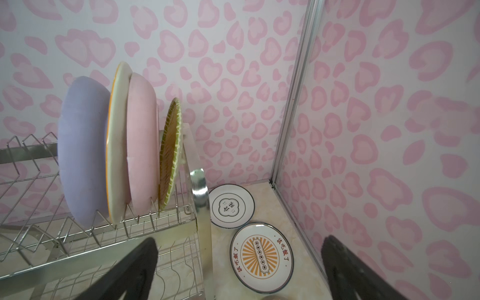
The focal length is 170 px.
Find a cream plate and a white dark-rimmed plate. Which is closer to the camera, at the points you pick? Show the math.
Cream plate: at (119, 197), depth ≈ 18.5 cm
White dark-rimmed plate: at (260, 249), depth ≈ 55.0 cm
Comparison: 18.5 < 55.0
Closer: cream plate
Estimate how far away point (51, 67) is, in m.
0.417
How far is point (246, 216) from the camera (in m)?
0.634
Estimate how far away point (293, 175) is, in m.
0.709
